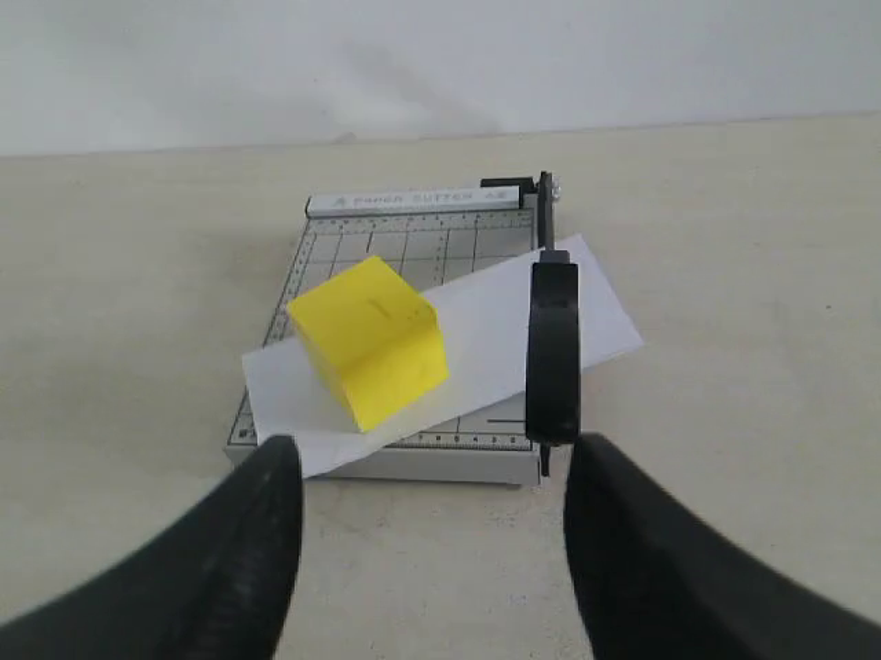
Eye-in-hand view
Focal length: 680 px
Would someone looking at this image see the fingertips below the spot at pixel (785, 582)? No.
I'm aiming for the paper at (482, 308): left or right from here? right
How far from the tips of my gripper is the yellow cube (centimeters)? 22.9 centimetres away.
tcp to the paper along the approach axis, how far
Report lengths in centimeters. 29.2 centimetres or so.
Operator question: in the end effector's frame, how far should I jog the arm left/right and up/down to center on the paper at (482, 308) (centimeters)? Shift 3.1 centimetres right and 8.0 centimetres down.
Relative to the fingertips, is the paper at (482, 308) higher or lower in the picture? The paper at (482, 308) is higher in the picture.
